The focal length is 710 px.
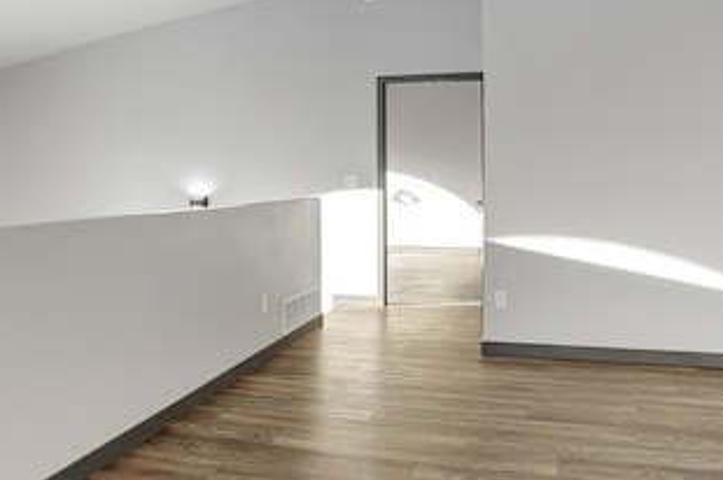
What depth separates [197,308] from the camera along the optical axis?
372 centimetres

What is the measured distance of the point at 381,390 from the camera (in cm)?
406

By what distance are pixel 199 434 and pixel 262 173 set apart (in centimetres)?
371

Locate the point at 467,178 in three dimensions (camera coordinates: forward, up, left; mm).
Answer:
(10963, 978, -1574)

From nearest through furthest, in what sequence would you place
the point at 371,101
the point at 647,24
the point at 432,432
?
the point at 432,432 < the point at 647,24 < the point at 371,101

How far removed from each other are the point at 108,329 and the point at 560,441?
205cm

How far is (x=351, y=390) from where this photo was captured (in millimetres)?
4046

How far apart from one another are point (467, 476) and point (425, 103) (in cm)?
849

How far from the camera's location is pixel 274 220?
483cm

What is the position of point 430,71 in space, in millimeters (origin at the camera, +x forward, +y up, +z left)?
(6263, 1517, -592)

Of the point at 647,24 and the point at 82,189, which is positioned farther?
the point at 82,189

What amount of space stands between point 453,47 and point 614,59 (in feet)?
6.23

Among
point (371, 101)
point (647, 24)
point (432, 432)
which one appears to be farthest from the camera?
point (371, 101)

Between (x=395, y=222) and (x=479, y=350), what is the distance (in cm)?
627

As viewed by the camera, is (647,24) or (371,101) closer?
(647,24)

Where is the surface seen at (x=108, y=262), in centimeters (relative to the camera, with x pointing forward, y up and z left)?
(290, -9, 107)

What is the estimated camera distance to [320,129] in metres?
6.51

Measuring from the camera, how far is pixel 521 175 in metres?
4.75

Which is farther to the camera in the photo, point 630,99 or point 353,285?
point 353,285

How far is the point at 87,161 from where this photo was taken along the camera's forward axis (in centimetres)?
703

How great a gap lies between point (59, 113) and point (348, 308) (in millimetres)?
3638

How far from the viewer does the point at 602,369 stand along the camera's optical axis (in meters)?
4.63

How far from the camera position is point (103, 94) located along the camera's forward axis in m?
6.92
